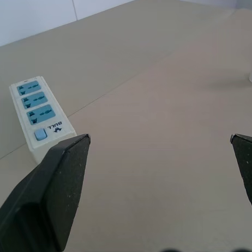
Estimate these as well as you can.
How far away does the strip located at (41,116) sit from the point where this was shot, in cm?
27.6 cm from the camera.
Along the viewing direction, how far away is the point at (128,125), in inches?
12.3 in from the camera.
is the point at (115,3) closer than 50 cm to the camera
Nope.
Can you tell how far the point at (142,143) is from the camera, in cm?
I'd estimate 28.3 cm.
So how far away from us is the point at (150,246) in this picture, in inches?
Maybe 7.5 in.
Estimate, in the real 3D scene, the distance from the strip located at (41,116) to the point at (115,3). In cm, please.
Just about 62.7 cm.
